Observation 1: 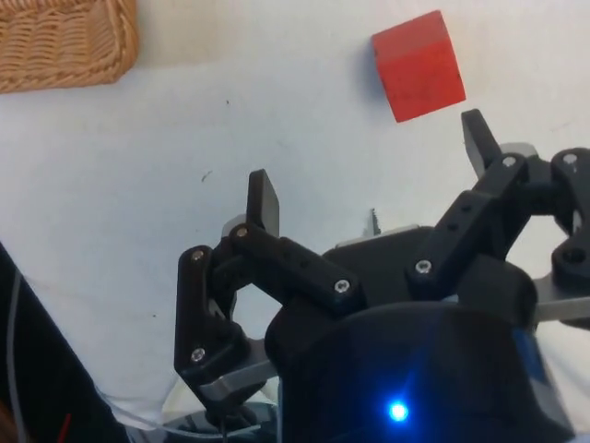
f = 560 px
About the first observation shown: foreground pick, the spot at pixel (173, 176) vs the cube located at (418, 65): The cube located at (418, 65)
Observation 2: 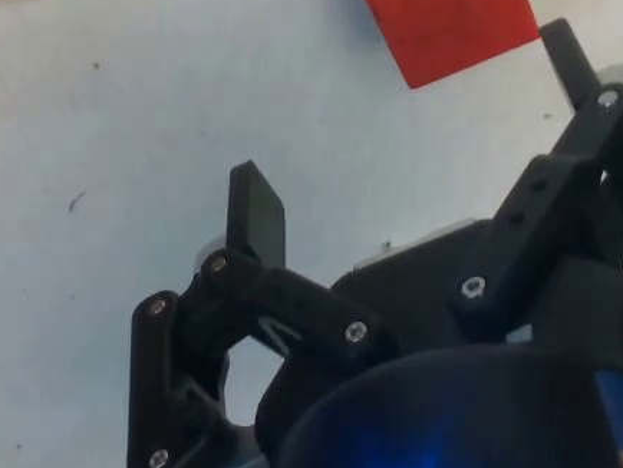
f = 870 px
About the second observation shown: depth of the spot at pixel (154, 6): 0.359 m
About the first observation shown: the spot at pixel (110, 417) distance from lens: 1.026 m
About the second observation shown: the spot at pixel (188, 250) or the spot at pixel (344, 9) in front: The spot at pixel (344, 9)
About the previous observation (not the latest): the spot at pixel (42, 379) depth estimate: 1.042 m
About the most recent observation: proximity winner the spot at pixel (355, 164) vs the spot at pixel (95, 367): The spot at pixel (355, 164)
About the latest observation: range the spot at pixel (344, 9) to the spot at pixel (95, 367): 0.268 m
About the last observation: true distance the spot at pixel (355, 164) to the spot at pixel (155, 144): 0.094 m
